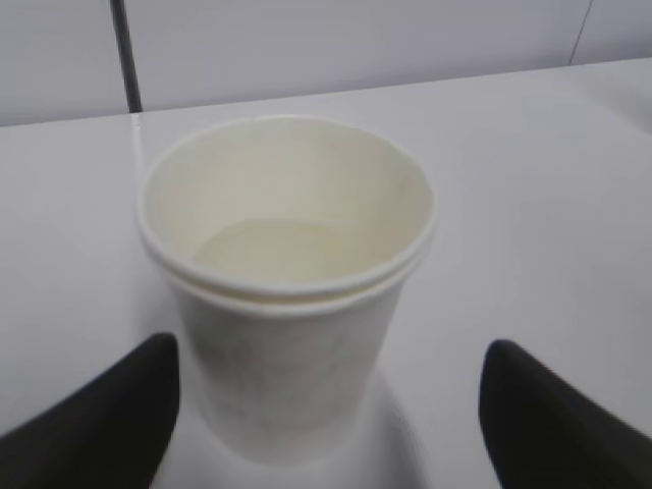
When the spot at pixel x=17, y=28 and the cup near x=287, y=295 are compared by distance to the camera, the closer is the cup near x=287, y=295.
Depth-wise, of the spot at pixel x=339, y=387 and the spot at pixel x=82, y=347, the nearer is the spot at pixel x=339, y=387.
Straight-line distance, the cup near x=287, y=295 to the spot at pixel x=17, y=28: 28 centimetres.
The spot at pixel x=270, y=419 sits 12 centimetres from the camera.
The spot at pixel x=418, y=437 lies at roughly 16 centimetres from the camera.
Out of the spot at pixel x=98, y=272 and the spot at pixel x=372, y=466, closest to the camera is the spot at pixel x=372, y=466.
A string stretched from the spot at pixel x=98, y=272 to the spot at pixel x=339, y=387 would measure 13 centimetres.
